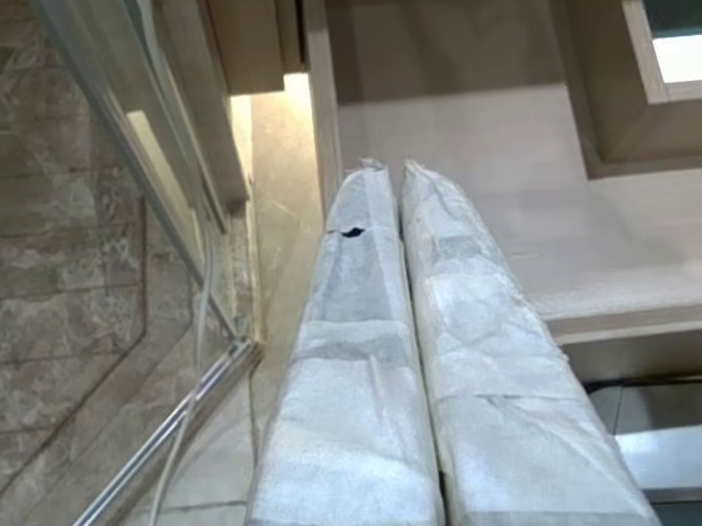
1. At what distance from the camera does pixel x=668, y=163 appear?
It's 747 mm away.
2. At what distance from the camera does pixel x=85, y=19 appear?
It's 361 mm away.
3. At what distance from the camera does pixel x=90, y=306 appear?
It's 957 mm away.
4. At what distance from the camera does pixel x=518, y=138 appear?
It's 760 mm away.
5. At what distance from the camera does pixel x=574, y=293 appear?
It's 719 mm away.
6. At what distance from the camera does pixel x=635, y=261 appear?
It's 726 mm away.
